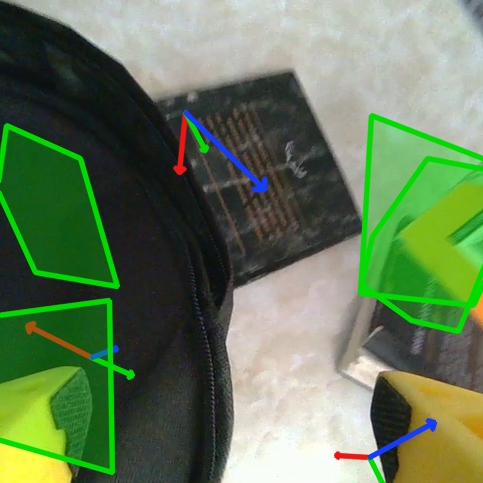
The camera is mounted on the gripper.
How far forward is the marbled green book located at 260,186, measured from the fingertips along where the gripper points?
21.0 centimeters

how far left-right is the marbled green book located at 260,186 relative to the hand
right by 2.1 centimeters

